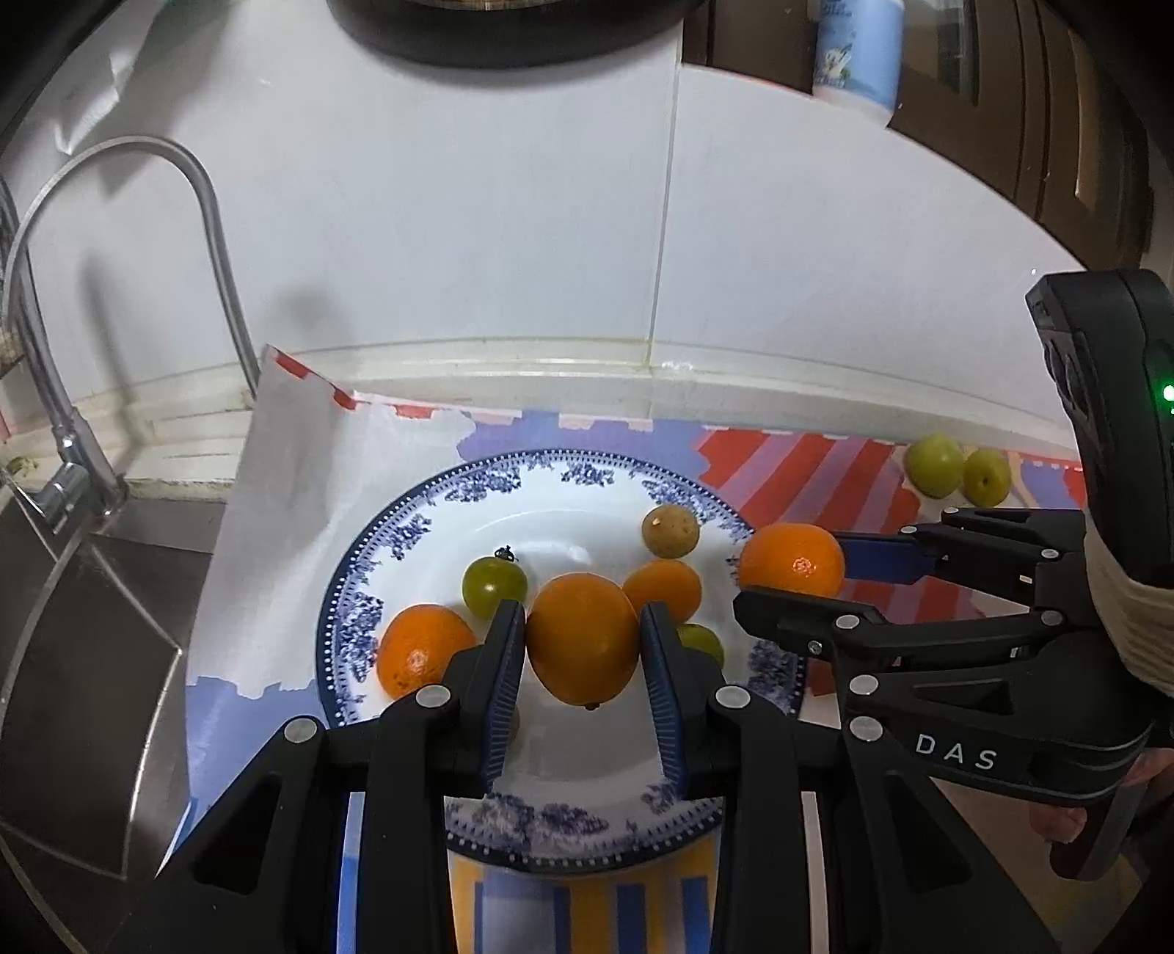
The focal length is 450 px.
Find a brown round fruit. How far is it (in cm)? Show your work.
Pixel: (670, 531)
Edges: (649, 550), (692, 513)
Apparent size = √((692 − 649)² + (550 − 513)²) = 57 px
True size ≈ 2.8 cm
Distance from the camera = focal length × true size ÷ apparent size = 450 × 2.8 ÷ 57 = 22.1 cm
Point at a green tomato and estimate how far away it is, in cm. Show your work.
Pixel: (493, 585)
Edges: (463, 600), (522, 569)
Apparent size = √((522 − 463)² + (600 − 569)²) = 67 px
True size ≈ 2.8 cm
Distance from the camera = focal length × true size ÷ apparent size = 450 × 2.8 ÷ 67 = 18.8 cm
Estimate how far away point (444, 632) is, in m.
0.15
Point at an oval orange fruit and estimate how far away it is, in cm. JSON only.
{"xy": [582, 646], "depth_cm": 10.5}
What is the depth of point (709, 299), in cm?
25.7
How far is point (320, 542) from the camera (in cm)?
23.0
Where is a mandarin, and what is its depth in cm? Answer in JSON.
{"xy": [793, 561], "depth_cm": 14.0}
